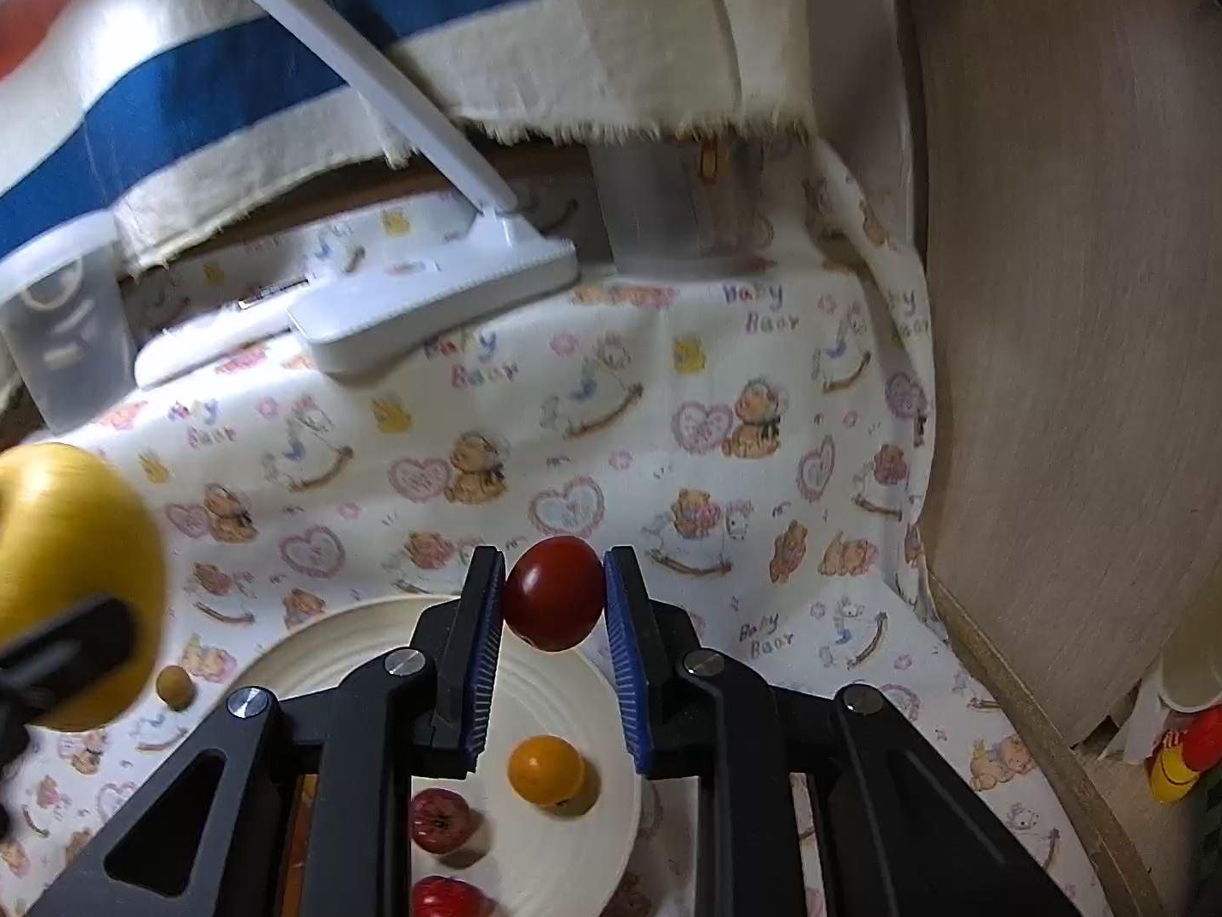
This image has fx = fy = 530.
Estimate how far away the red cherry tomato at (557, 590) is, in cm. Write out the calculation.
Actual span ≈ 2.6 cm
Endpoints: (523, 639), (589, 546)
Span in the image = √((589 − 523)² + (639 − 546)²) = 114 px
Depth = focal length × actual span ÷ span in the image = 530 × 2.6 ÷ 114 = 12.1 cm
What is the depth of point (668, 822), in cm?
16.1
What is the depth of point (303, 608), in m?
0.258
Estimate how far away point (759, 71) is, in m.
0.123
